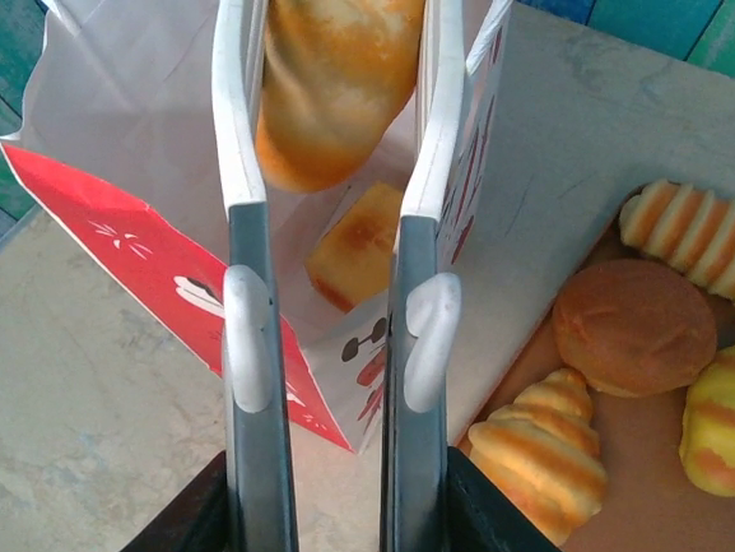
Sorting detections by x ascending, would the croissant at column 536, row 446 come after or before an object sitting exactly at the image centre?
After

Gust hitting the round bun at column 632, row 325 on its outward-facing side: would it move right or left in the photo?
Left

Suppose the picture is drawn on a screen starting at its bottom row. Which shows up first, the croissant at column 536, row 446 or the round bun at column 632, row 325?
The croissant

